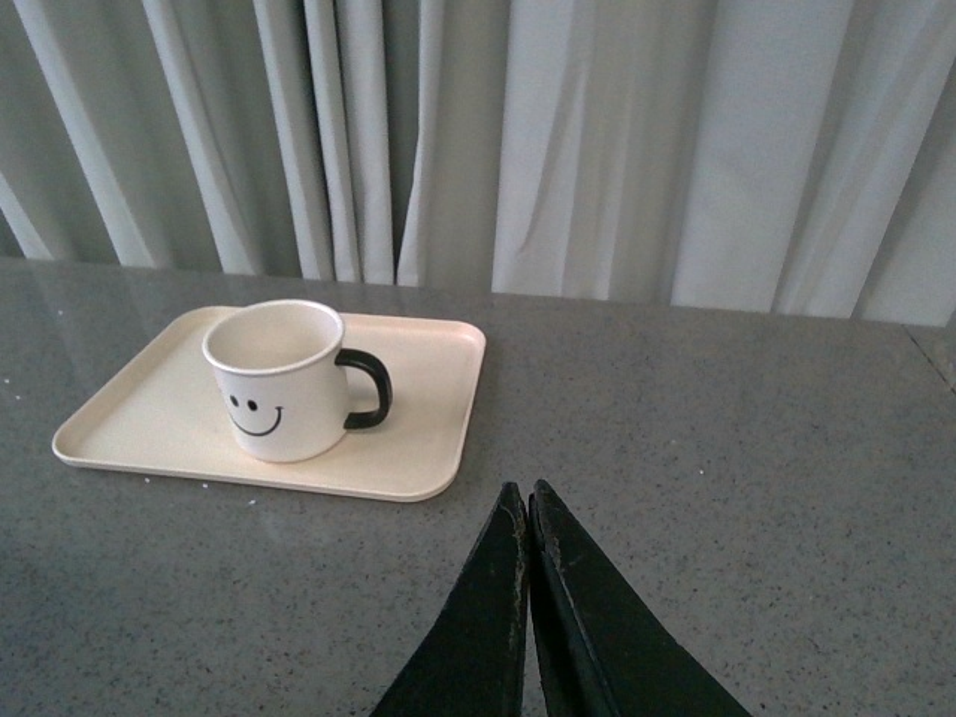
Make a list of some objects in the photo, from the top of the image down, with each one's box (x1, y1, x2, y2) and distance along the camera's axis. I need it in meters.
1. white curtain: [0, 0, 956, 326]; 0.510 m
2. white smiley mug: [202, 300, 391, 462]; 0.400 m
3. beige tray: [52, 306, 485, 502]; 0.484 m

